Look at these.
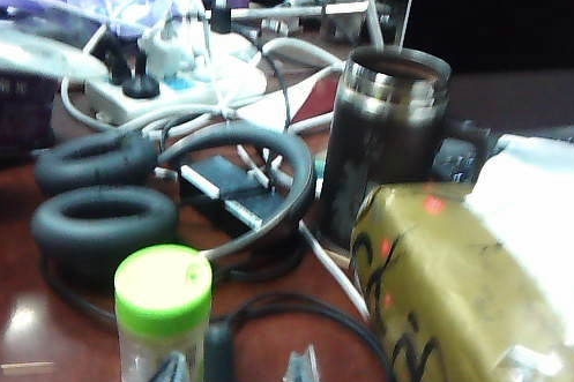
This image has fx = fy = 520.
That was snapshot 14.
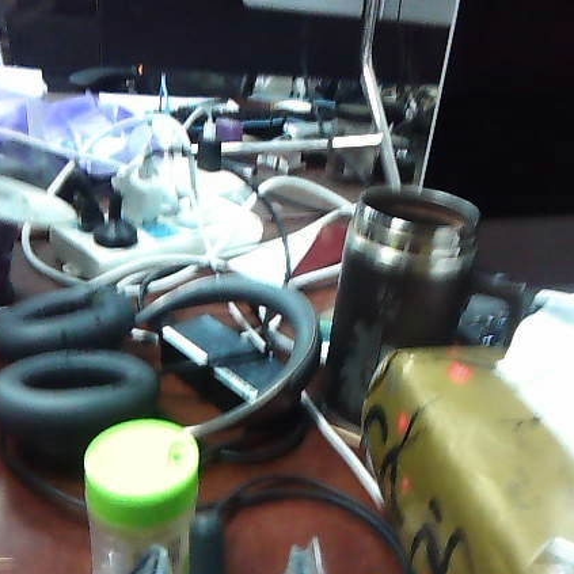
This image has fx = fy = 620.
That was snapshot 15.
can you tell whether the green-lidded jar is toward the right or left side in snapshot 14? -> Left.
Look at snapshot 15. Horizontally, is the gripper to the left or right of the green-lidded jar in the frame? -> Right.
